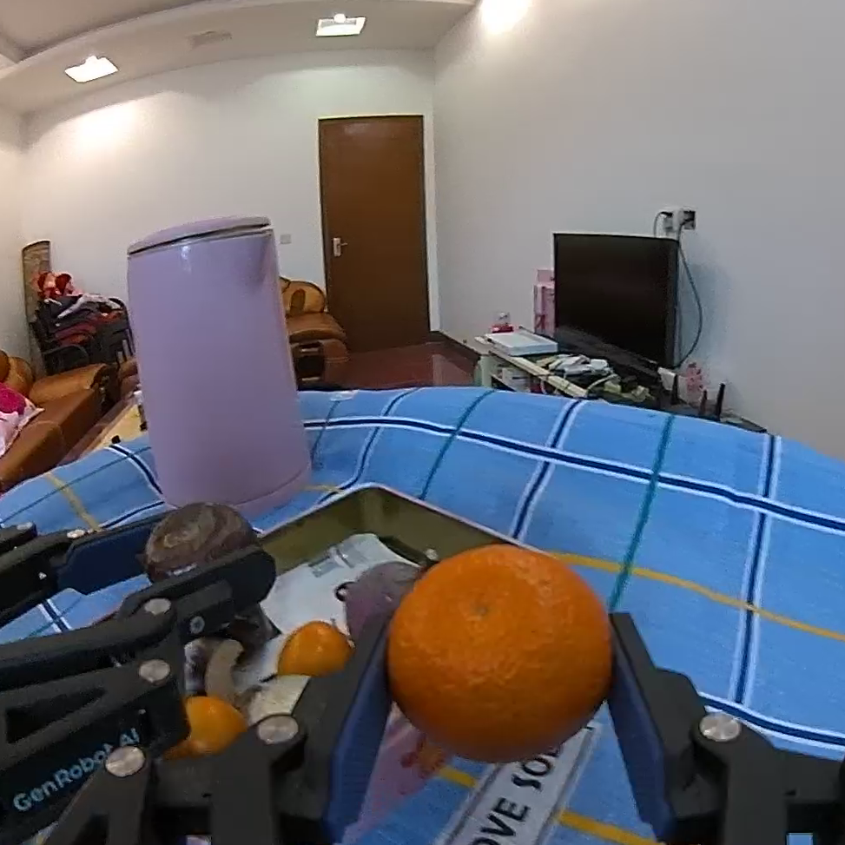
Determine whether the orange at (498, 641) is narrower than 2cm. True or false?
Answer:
false
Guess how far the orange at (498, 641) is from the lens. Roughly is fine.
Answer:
about 4in
